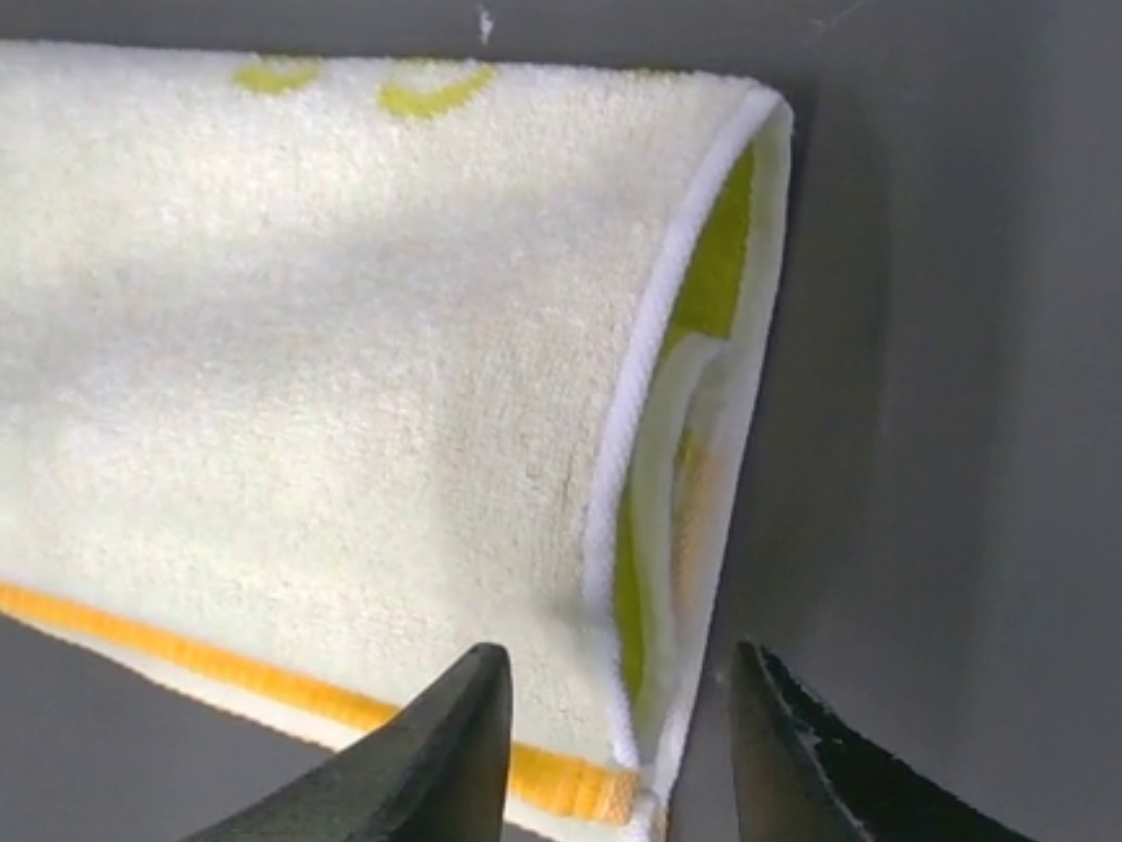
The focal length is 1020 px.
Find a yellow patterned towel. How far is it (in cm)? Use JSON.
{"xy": [291, 382], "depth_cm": 17.8}
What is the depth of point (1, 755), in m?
0.293
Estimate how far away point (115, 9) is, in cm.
23.2
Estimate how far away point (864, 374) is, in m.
0.176
